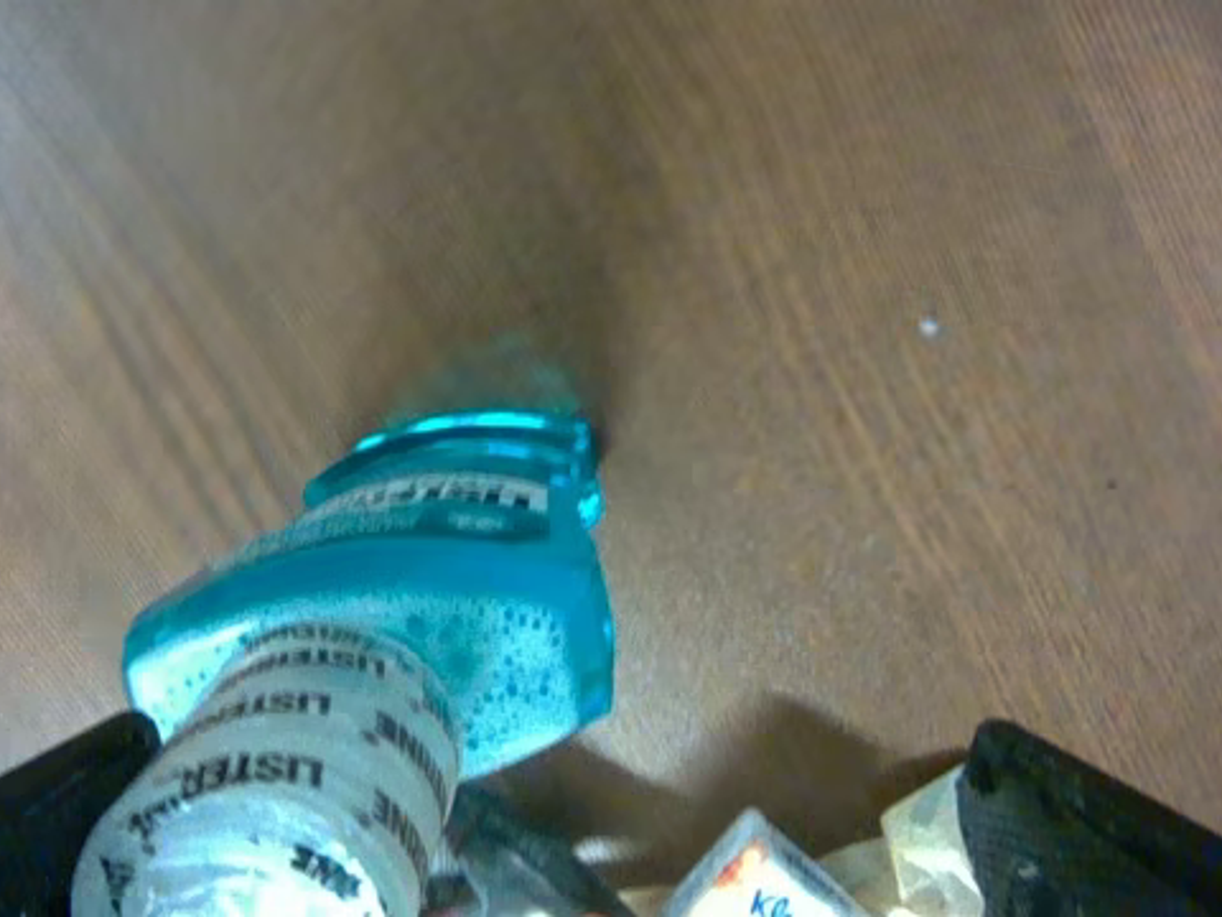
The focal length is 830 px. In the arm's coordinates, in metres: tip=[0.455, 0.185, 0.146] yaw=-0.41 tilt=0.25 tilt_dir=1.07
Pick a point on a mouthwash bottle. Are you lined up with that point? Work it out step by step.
Mouthwash bottle: at (444, 587)
Where the gripper would land: (558, 670)
Offset right in the image ≈ -0.015 m
Offset up in the image ≈ 0.013 m
Image right, in the arm's axes = (cos(yaw), sin(yaw)) = (cos(-0.41), sin(-0.41)) = (0.917, -0.399)
Image up, in the arm's axes = (-sin(yaw), cos(yaw)) = (0.399, 0.917)
Move = offset right · image right + offset up · image up = -0.015 · (0.917, -0.399) + 0.013 · (0.399, 0.917) = (-0.009, 0.018) m
New position = tip + move = (0.455, 0.185) + (-0.009, 0.018) = (0.446, 0.203) m
Distance to move = √((-0.009)² + 0.018²) = 0.02012 m
Lined up (within 0.02 m)? 0.02012 ≥ 0.02, so no
